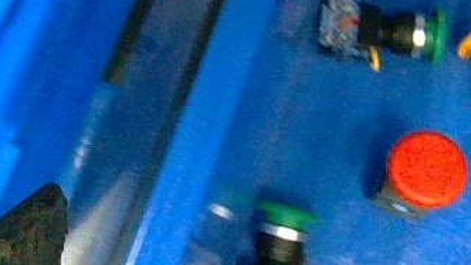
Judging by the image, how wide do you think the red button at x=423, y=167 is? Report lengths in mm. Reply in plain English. The red button at x=423, y=167 has a width of 36 mm.
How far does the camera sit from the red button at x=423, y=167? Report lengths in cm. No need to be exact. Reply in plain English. Looking through the camera, the red button at x=423, y=167 is about 26 cm away.
